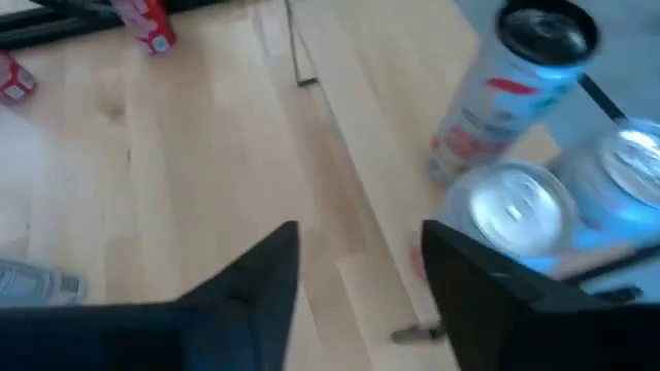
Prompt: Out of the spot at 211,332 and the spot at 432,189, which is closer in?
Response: spot at 211,332

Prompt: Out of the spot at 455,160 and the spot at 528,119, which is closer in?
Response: spot at 528,119

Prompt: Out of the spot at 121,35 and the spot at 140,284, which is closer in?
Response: spot at 140,284

